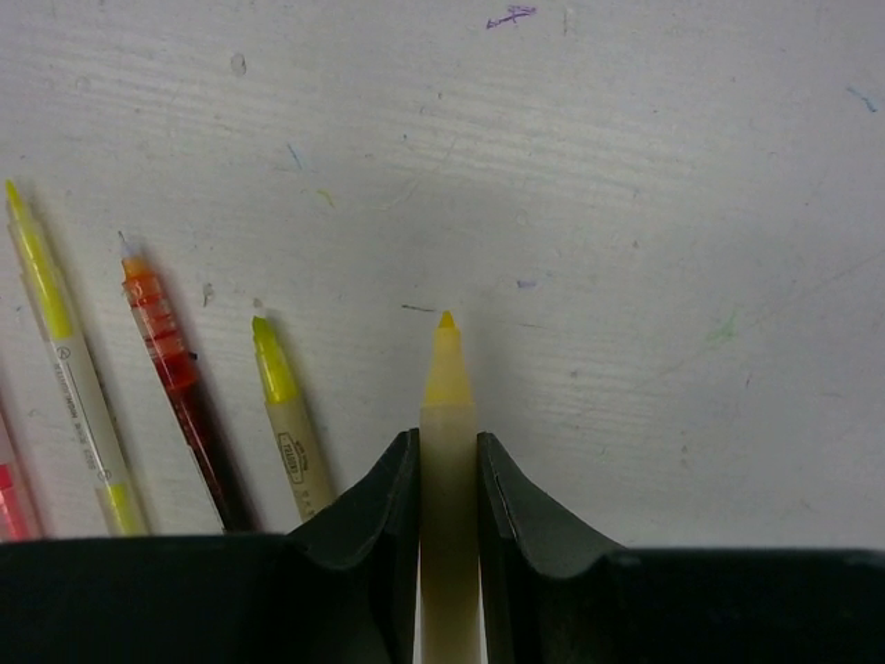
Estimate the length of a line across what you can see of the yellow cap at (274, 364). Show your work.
Real size ≈ 2.5 cm
Edges: (263, 319), (284, 402)
Size in the image = √((284 − 263)² + (402 − 319)²) = 86 px
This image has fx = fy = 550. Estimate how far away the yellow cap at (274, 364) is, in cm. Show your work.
Depth = focal length × real size ÷ size in the image = 550 × 2.5 ÷ 86 = 16.0 cm
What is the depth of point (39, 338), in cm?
16.5
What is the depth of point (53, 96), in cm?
14.8
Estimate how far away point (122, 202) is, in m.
0.155
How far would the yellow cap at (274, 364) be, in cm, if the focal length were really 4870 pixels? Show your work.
Depth = focal length × real size ÷ size in the image = 4870 × 2.5 ÷ 86 = 141.6 cm
